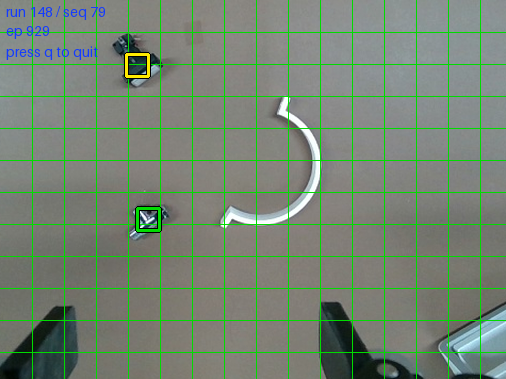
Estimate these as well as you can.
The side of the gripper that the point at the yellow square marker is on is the left.
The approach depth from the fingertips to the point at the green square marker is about 39.2 cm.
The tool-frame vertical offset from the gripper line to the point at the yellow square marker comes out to 14.8 cm up.
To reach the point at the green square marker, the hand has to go left.
